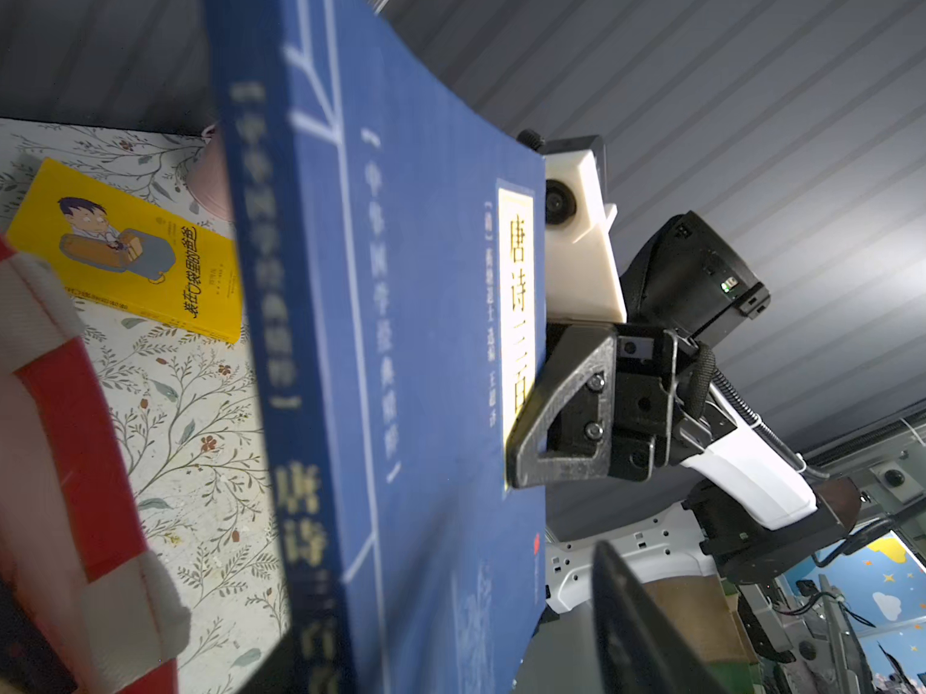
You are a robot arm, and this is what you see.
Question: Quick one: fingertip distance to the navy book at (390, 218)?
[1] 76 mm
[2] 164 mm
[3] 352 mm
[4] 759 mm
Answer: [1]

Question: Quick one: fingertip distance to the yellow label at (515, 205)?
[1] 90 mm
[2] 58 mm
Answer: [1]

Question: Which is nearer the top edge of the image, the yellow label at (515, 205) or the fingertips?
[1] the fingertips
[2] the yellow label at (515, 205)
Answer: [2]

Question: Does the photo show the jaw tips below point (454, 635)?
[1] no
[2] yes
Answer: [1]

